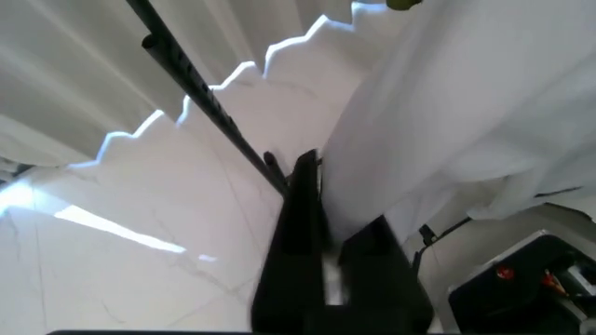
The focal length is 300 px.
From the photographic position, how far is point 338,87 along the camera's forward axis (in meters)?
1.203

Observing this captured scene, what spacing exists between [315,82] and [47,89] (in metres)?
0.954

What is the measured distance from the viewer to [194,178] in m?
1.176

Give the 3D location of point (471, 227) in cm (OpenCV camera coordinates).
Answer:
(40.4, 13.4, 68.6)

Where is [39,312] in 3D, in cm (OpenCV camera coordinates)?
(-92.3, 51.7, 108.0)

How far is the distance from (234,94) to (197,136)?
9.34 inches

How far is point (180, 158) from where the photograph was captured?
1.222 metres

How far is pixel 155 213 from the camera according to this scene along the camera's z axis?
1147 mm

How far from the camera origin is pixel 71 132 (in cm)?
116.4

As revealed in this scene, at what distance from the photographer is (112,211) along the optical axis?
1186 mm

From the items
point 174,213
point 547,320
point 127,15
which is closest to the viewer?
point 547,320

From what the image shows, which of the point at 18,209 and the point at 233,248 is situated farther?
the point at 18,209

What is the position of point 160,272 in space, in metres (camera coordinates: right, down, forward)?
(-0.473, 0.363, 1.055)

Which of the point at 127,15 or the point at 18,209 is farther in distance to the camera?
the point at 18,209

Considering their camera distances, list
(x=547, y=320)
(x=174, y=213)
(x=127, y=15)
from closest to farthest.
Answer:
(x=547, y=320) < (x=127, y=15) < (x=174, y=213)

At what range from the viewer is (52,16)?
826mm

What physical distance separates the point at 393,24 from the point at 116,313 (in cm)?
152.3

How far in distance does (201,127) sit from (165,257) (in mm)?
533

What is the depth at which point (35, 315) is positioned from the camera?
3.531 feet

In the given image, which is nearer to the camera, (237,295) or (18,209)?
(237,295)

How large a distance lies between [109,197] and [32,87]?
465 mm

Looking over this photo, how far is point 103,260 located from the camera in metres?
1.111

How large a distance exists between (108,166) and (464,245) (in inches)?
52.53
